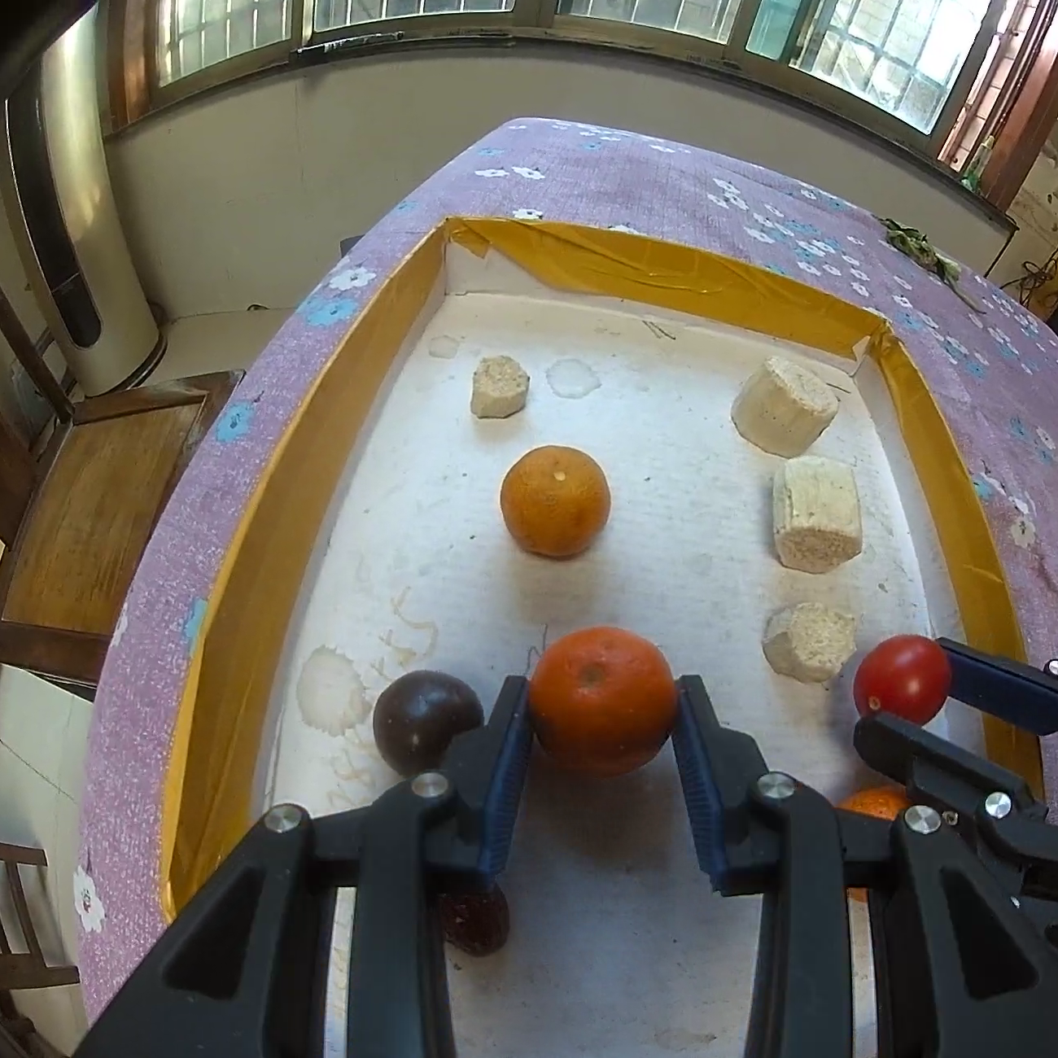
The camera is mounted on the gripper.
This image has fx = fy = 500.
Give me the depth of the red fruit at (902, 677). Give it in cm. It's roughly 11.5 cm from the lens.
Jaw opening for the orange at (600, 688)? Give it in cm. Maybe 3.3 cm.
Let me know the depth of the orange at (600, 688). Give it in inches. Around 4.1 in.
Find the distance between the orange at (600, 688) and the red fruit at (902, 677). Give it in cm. Looks like 8.3 cm.
